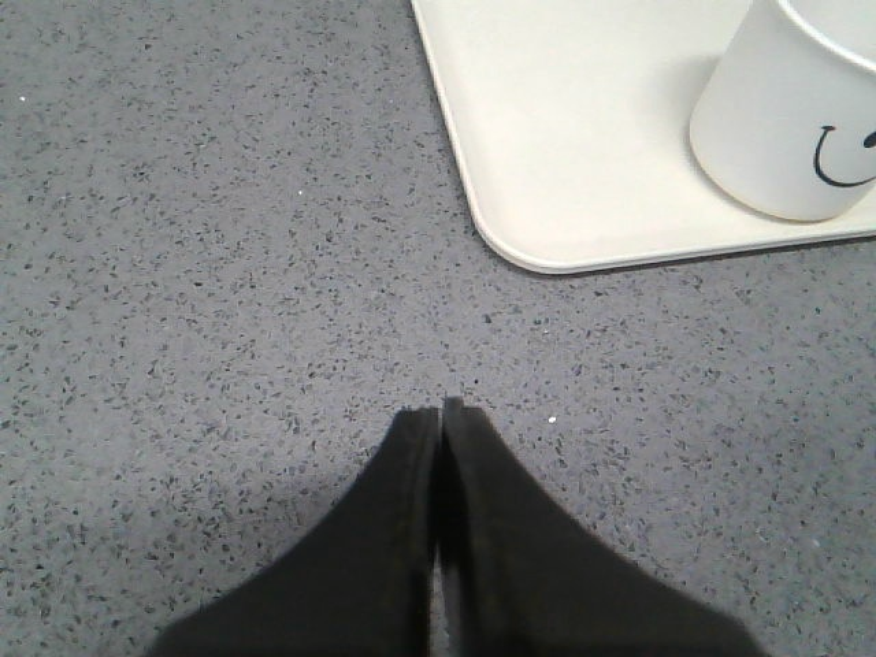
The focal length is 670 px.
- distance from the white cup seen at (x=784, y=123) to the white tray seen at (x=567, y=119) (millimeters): 99
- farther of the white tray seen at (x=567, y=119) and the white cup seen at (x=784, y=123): white tray
